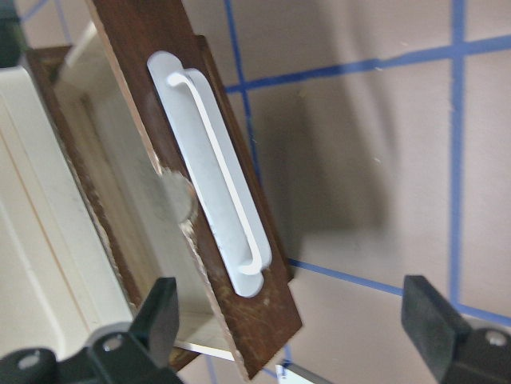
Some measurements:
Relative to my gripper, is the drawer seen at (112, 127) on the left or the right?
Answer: Left
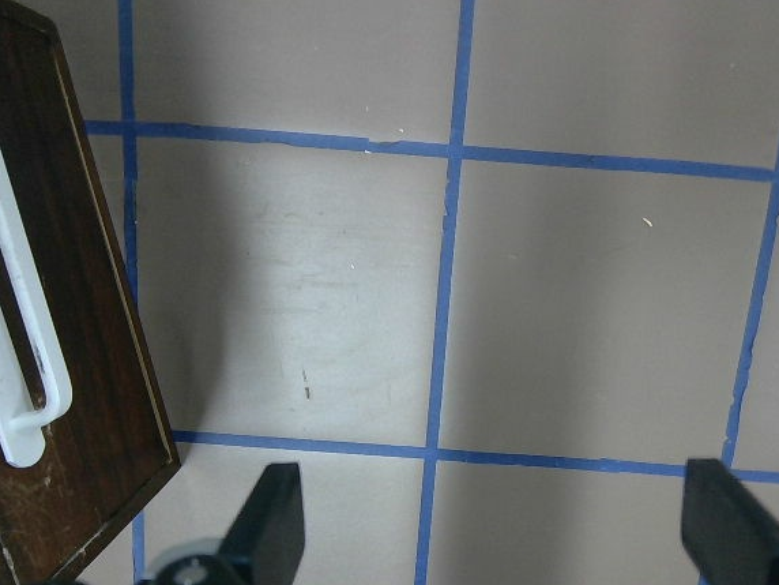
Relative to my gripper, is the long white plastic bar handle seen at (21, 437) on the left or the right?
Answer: Left
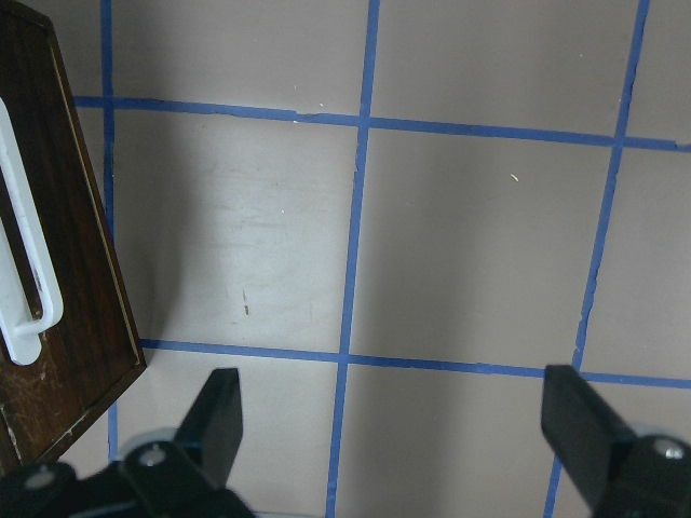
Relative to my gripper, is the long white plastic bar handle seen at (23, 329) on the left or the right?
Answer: Left
